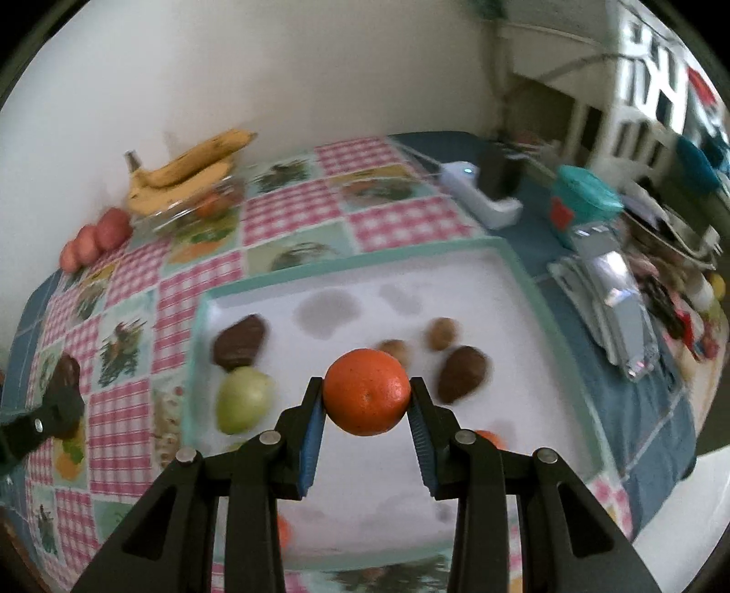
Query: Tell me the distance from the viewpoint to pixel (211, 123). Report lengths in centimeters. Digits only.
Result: 34.3
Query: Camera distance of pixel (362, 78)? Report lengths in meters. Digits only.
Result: 0.356
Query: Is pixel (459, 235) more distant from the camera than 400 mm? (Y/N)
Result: N
